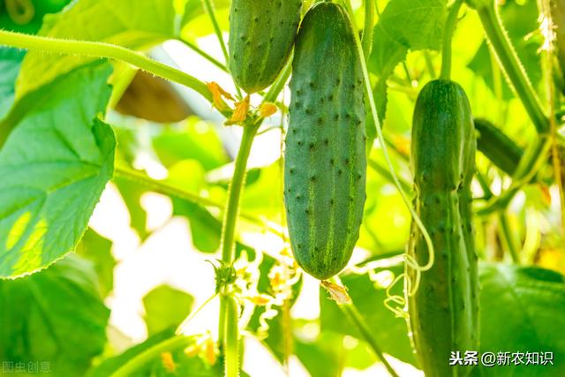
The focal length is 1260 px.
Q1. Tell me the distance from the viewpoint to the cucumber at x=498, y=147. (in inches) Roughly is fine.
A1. ~40 inches

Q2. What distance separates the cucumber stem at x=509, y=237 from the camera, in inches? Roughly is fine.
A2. ~44 inches

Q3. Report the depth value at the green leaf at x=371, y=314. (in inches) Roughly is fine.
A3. ~43 inches

